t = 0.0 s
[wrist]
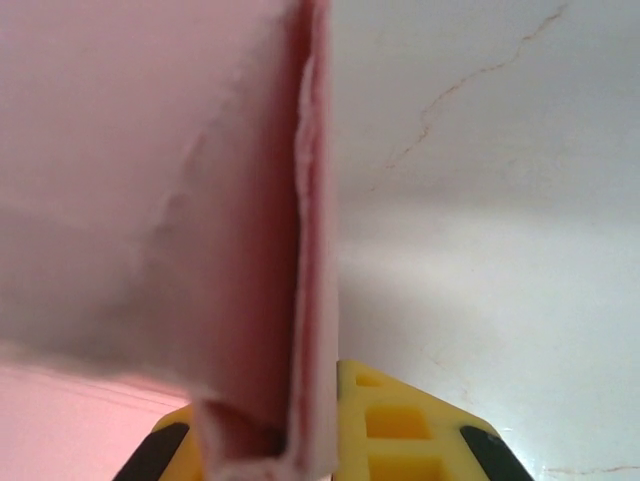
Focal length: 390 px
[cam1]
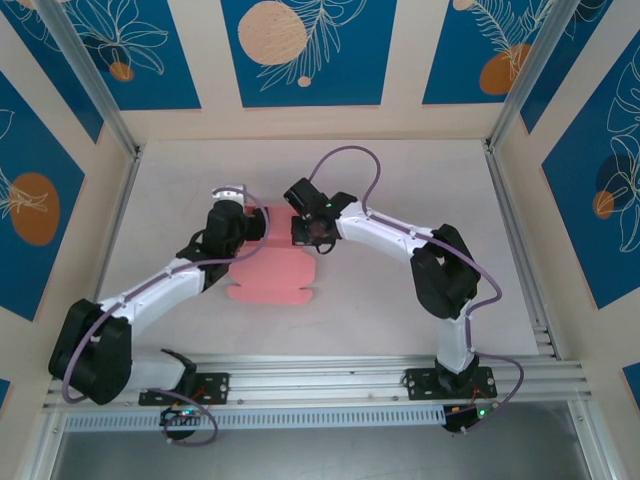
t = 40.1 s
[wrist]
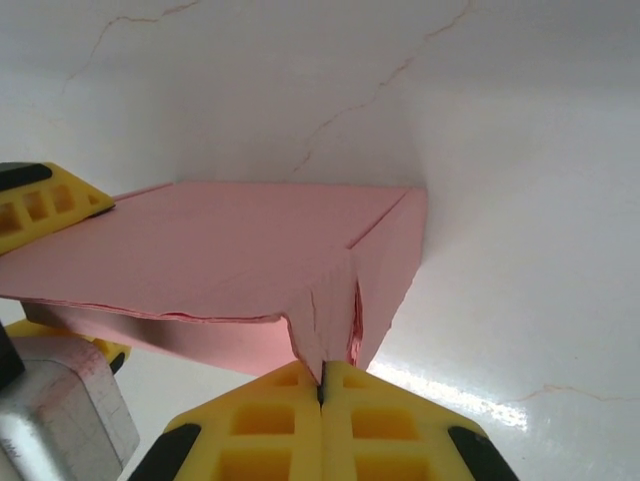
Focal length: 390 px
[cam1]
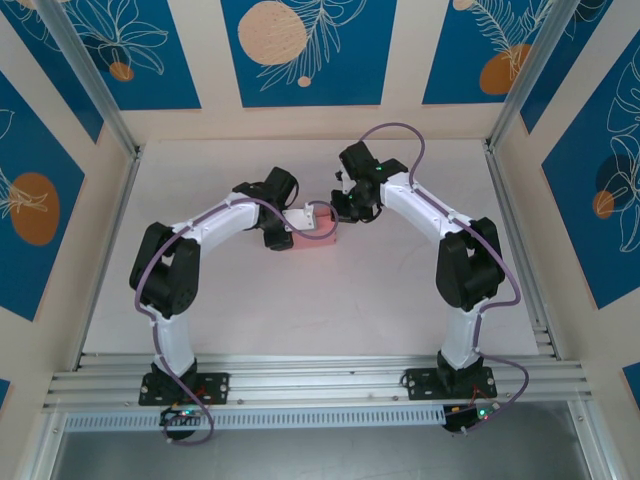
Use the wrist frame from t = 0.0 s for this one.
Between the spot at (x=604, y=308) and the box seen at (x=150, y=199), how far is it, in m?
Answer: 0.194
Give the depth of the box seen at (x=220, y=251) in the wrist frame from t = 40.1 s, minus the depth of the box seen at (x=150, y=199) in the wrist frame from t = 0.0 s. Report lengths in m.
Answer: -0.061
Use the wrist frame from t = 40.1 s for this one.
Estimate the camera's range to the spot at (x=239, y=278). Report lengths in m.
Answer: 0.095
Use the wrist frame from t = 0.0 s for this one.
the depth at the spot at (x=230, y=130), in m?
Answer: 0.174
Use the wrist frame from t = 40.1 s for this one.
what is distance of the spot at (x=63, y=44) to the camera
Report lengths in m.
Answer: 0.262
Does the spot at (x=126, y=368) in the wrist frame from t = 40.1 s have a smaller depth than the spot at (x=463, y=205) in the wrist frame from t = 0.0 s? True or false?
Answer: False
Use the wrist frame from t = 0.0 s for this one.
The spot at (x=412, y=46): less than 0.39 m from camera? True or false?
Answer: True
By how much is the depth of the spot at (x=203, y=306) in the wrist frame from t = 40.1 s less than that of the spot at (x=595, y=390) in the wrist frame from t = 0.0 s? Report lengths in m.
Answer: 0.073
